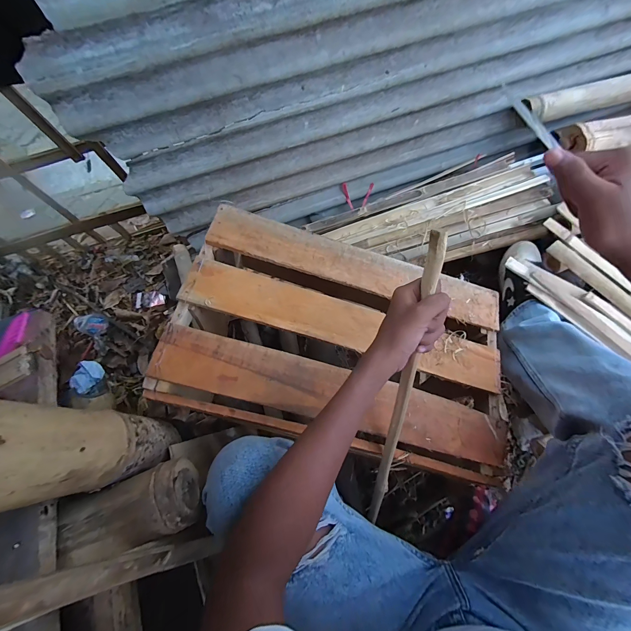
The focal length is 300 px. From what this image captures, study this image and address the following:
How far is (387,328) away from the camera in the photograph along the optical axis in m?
0.34

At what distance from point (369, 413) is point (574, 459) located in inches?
10.32

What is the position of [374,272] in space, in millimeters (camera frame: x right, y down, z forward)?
(112, -81, 561)

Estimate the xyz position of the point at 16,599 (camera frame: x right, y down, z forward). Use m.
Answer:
(-0.206, 0.196, 0.205)

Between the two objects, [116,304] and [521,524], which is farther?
[116,304]

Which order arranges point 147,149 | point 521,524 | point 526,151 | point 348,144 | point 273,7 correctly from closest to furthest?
1. point 521,524
2. point 273,7
3. point 147,149
4. point 348,144
5. point 526,151

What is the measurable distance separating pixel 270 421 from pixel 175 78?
68.5cm

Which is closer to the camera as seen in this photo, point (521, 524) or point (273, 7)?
point (521, 524)

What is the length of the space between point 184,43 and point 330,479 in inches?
29.88

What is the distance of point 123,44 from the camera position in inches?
21.02

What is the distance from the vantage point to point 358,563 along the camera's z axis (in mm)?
379

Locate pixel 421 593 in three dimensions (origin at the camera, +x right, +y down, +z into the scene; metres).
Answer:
(0.150, 0.392, 0.419)

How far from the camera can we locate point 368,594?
0.37 meters

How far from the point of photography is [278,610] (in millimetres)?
254

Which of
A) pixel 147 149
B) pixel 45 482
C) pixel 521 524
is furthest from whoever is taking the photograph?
pixel 147 149

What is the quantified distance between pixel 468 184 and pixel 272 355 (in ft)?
2.42

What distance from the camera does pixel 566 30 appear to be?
0.72 meters

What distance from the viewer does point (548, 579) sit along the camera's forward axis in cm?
36.5

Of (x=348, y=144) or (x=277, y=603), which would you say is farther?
(x=348, y=144)

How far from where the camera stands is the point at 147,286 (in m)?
1.03

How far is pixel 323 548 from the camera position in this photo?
354 mm

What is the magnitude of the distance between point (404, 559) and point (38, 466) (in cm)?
46.3

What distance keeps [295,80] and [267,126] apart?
0.11 m
